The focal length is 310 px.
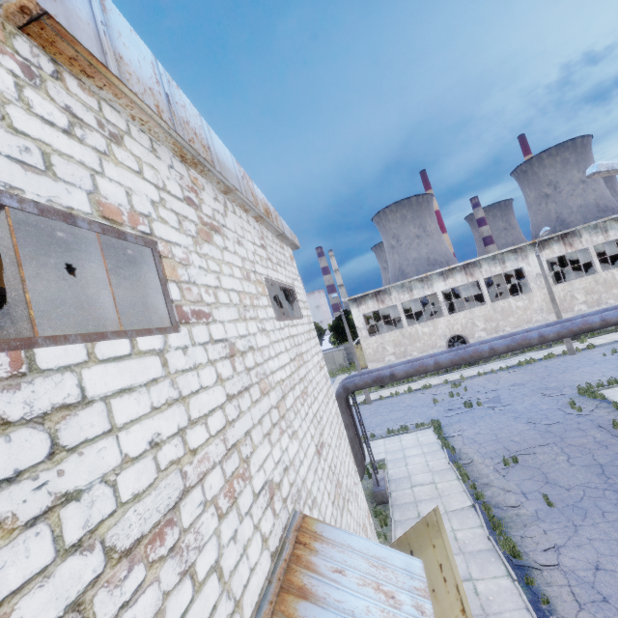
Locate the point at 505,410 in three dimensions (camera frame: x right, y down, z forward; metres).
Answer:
(11.83, 6.14, 18.61)

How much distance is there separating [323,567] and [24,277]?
7752 mm

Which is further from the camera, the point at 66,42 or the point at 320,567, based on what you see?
the point at 320,567

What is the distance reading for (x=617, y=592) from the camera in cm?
733

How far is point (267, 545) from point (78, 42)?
551 cm

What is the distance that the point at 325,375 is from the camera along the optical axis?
34.0 ft

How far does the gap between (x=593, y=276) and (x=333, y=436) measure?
33185 millimetres

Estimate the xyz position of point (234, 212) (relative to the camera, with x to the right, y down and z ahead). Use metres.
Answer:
(-1.51, -1.94, 6.25)

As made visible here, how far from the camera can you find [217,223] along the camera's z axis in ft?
17.3

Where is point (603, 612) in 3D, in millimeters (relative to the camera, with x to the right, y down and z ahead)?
(6676, 6895, 7016)

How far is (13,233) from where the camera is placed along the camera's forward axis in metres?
5.35

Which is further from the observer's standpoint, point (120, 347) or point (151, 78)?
point (151, 78)

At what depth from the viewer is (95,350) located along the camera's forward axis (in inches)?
89.7

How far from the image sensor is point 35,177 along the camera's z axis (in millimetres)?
2232

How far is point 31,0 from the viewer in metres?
2.33

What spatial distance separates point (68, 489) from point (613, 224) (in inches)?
1600

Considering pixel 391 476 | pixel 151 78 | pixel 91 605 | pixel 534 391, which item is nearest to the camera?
pixel 91 605

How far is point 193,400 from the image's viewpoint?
10.5 feet

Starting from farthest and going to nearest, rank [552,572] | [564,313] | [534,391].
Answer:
1. [564,313]
2. [534,391]
3. [552,572]

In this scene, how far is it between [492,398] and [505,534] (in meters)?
12.8

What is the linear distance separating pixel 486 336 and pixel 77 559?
34.2 metres

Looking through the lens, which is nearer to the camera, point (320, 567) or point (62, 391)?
point (62, 391)

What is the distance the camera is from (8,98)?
2.21 m
